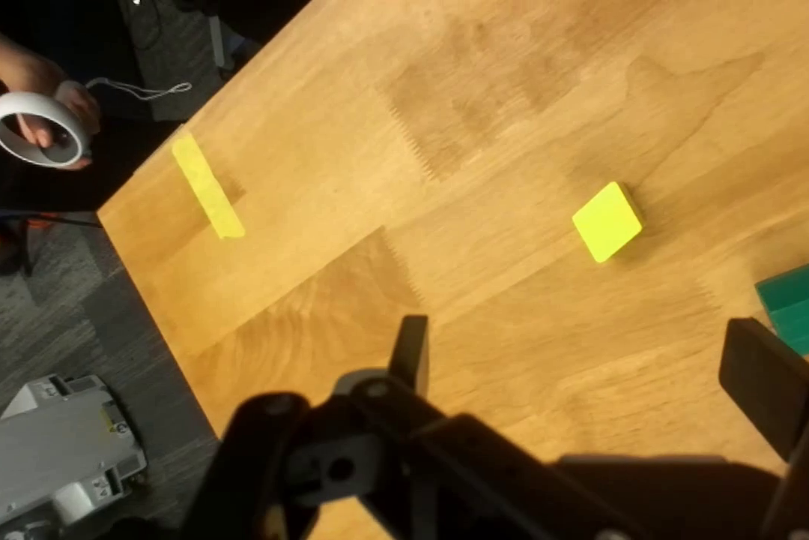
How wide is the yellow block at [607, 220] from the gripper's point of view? 30mm.
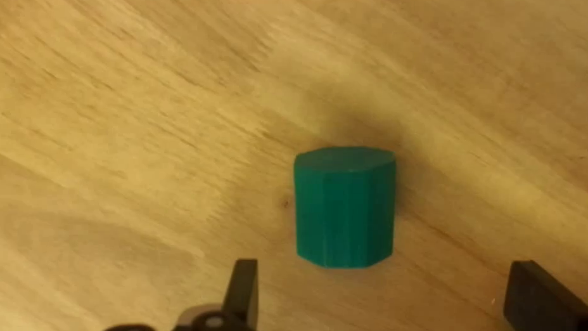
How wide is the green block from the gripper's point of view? 36mm.
